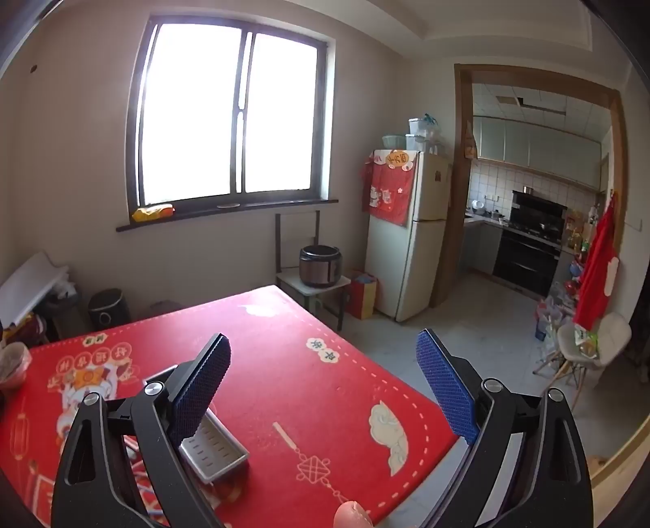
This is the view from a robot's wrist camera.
* **the dark appliance @ (x=321, y=262) width across:** 27cm
